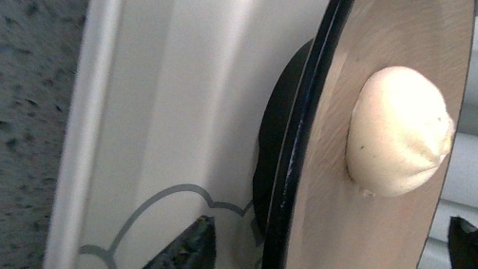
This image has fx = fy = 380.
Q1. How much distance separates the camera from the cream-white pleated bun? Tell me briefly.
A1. Somewhere near 14.8cm.

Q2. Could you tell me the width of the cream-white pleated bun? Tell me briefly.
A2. roughly 4.3cm

